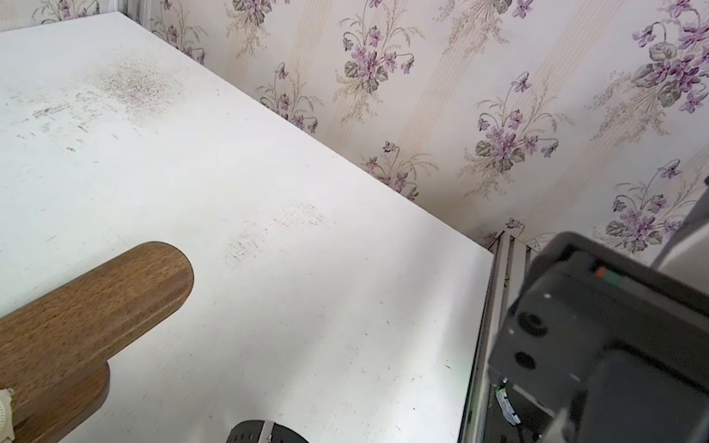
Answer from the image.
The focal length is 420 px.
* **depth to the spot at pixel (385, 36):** 65.5 cm
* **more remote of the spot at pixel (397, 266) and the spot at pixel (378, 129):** the spot at pixel (378, 129)
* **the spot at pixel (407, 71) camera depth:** 66.5 cm
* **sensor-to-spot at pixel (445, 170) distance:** 70.6 cm
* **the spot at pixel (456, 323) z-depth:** 50.5 cm
